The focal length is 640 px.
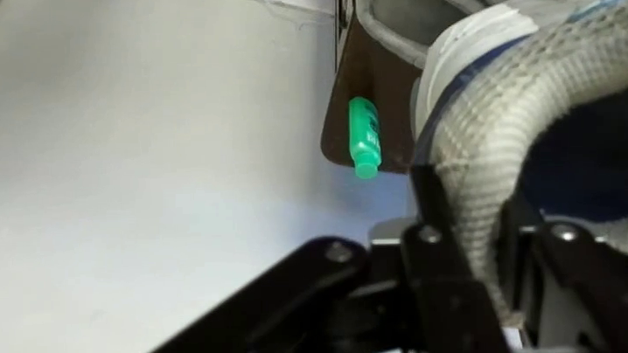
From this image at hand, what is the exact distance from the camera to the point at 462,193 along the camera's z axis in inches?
5.77

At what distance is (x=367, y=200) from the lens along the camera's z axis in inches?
41.97

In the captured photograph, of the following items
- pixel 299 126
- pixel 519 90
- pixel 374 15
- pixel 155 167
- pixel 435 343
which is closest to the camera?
pixel 435 343

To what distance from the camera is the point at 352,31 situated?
0.636 metres

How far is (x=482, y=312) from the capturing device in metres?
0.097

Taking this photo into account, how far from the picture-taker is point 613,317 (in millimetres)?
94

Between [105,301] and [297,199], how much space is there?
0.328m

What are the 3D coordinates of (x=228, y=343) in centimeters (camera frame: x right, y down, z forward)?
(-1.3, 2.5, 9.9)

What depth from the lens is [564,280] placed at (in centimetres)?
10.8

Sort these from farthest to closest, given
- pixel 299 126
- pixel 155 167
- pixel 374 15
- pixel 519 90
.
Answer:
pixel 299 126, pixel 155 167, pixel 374 15, pixel 519 90

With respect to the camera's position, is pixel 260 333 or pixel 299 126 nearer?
pixel 260 333

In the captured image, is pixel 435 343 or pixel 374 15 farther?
pixel 374 15

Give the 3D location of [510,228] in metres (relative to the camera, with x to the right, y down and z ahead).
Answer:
(0.042, 0.011, 0.138)

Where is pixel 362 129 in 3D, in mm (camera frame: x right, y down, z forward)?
(50, -49, 659)

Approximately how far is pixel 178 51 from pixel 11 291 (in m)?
0.561

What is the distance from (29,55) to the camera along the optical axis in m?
1.128

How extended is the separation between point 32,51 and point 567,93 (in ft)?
3.775

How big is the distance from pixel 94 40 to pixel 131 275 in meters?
0.519

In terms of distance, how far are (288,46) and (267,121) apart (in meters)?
0.239

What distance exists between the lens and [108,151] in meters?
1.018

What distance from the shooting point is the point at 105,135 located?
1040 mm

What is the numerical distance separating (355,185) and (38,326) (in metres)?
0.515

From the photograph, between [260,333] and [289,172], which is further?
[289,172]
